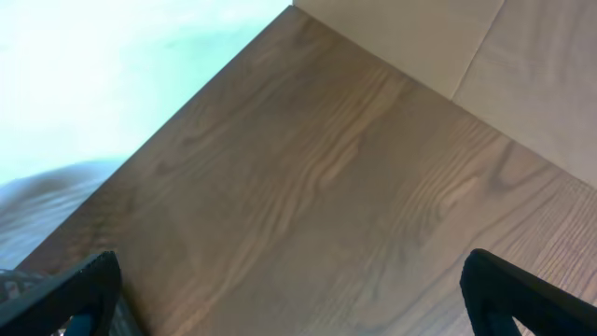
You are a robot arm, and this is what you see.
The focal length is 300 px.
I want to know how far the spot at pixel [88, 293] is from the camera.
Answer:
8.2 cm
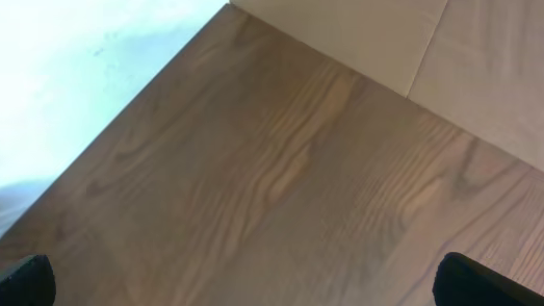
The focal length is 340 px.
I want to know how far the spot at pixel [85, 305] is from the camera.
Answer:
51.8 cm
